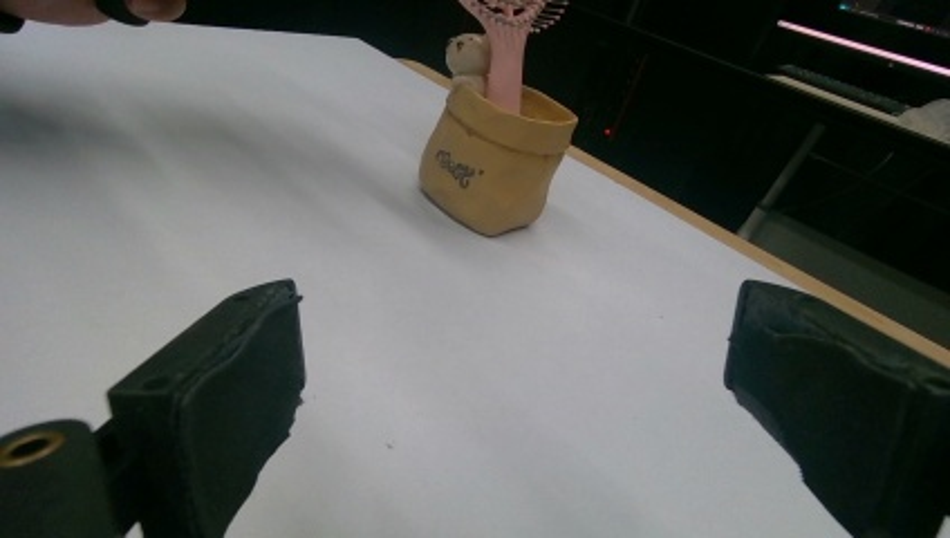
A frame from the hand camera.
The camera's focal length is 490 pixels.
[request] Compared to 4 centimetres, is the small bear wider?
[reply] no
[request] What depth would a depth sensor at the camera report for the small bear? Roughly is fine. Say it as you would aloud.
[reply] twenty-seven centimetres
